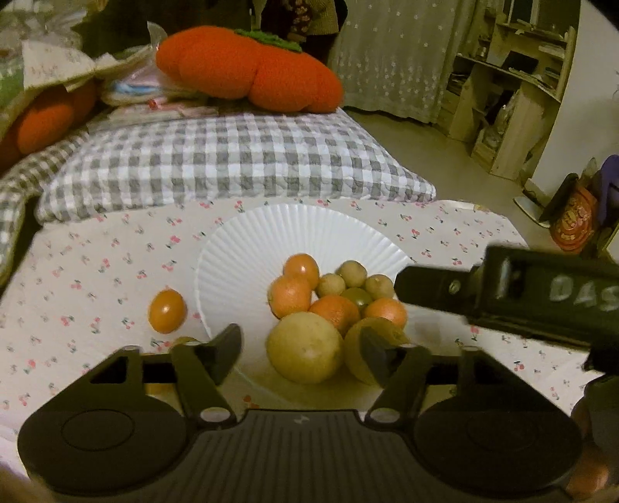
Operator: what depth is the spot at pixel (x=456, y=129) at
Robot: 1841 mm, roughly.
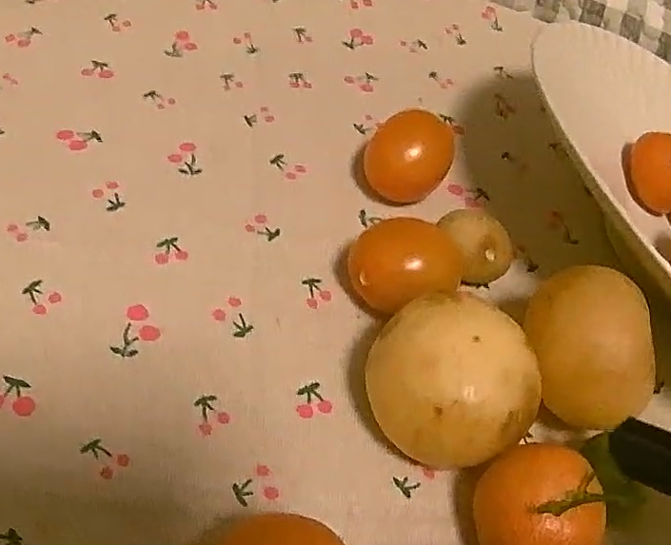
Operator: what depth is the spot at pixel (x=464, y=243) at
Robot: 235 mm, roughly.
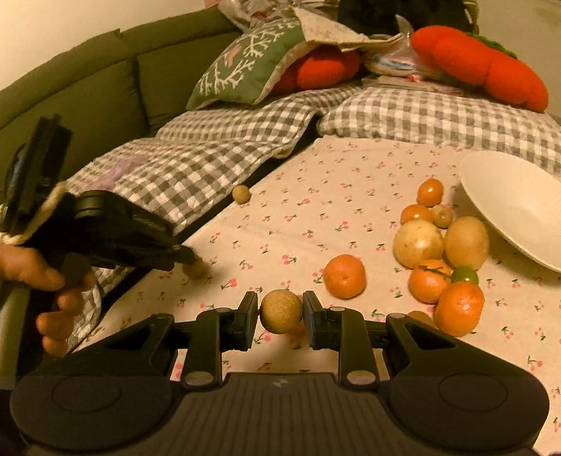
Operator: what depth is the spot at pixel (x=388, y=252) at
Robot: 265 mm, roughly.
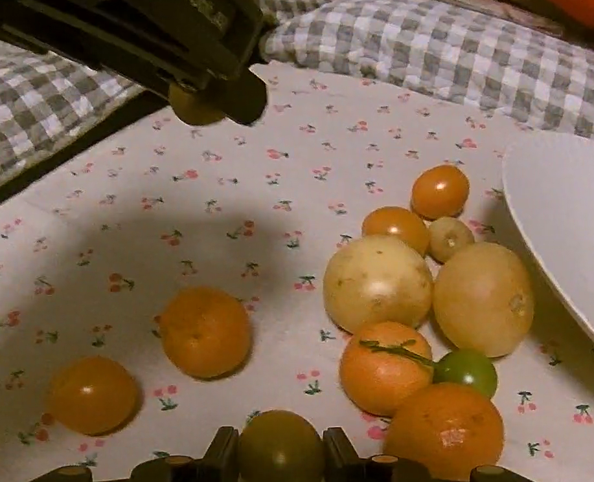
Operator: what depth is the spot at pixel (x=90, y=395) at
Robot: 168 mm, roughly.
